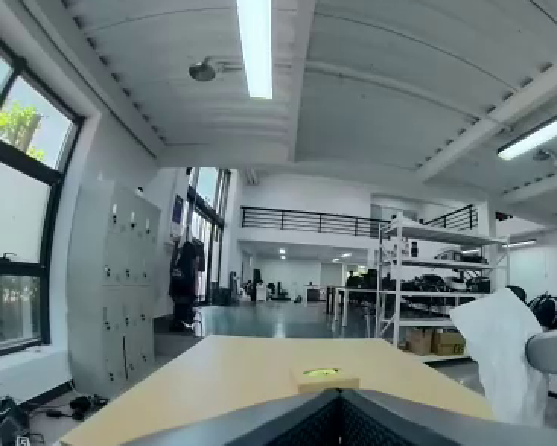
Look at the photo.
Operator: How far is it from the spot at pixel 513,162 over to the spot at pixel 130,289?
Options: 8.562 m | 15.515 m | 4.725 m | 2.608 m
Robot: 4.725 m
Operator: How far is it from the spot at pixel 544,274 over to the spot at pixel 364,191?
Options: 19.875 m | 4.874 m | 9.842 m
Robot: 4.874 m
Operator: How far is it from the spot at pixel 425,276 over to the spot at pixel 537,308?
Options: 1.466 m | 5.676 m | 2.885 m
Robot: 1.466 m
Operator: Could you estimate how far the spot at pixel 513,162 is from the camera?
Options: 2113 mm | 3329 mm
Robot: 2113 mm
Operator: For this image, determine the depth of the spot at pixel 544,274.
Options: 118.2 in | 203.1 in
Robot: 118.2 in
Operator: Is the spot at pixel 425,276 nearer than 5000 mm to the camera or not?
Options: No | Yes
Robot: Yes
